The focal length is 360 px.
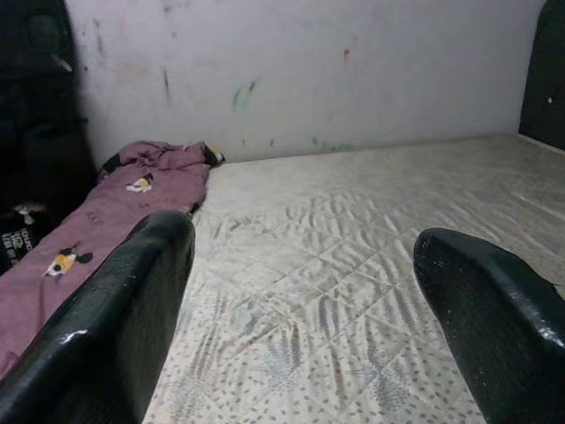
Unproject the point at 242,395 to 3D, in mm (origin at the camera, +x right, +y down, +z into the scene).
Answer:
(-60, 268, 520)

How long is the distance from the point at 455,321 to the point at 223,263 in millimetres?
780

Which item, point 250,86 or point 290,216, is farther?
point 250,86

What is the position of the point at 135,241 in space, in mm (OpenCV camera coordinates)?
(-33, 7, 80)

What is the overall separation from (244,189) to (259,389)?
782 millimetres

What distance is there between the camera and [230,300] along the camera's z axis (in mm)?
712

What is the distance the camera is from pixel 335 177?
1.236 meters

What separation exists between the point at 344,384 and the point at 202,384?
214 millimetres

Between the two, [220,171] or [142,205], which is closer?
[142,205]

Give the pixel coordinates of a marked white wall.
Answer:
[310, 71]

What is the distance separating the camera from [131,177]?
130.3cm

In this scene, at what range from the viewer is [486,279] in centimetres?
7.1

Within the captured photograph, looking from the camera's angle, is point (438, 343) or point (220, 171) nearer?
point (438, 343)

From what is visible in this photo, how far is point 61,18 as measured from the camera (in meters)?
1.288

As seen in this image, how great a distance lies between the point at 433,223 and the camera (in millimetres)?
893

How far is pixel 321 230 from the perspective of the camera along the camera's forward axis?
3.033 ft

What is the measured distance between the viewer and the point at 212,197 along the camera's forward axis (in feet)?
3.932

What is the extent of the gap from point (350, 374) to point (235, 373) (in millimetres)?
177
